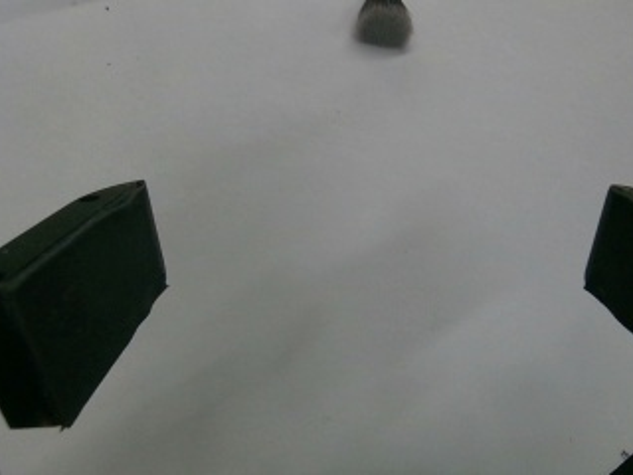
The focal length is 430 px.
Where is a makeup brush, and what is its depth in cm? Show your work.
Position in the image: (382, 22)
Opposite edges: (357, 23), (410, 23)
Size in pixels = 410 - 357 = 53 px
True size ~ 2.6 cm
Distance from the camera = focal length * true size / size in pixels = 430 * 2.6 / 53 = 21.1 cm
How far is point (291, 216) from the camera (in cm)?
16.7
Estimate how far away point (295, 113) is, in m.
0.192
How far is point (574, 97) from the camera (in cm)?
22.5
